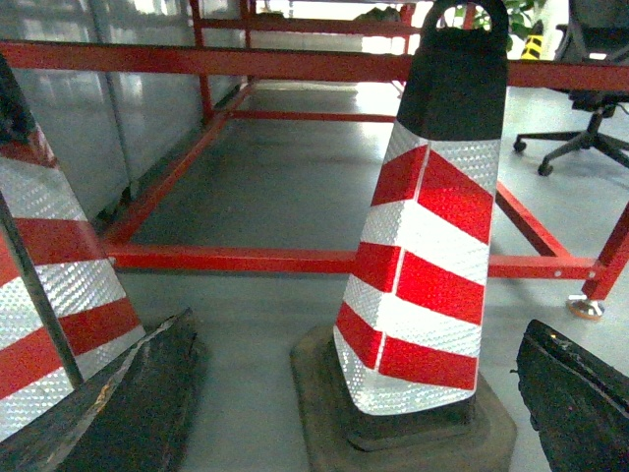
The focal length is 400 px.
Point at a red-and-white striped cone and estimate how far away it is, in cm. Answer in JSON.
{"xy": [407, 329], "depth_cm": 54.4}
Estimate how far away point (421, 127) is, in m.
0.445
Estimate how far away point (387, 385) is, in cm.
58.1
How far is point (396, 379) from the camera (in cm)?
57.9
